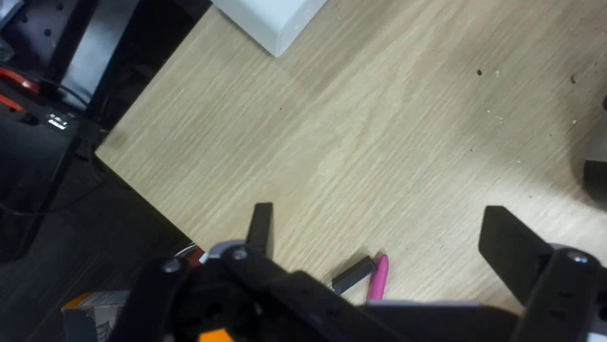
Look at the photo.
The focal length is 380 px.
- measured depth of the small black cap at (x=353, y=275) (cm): 32
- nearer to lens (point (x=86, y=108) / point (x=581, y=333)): point (x=581, y=333)
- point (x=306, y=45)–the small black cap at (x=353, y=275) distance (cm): 20
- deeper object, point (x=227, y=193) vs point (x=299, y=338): point (x=227, y=193)
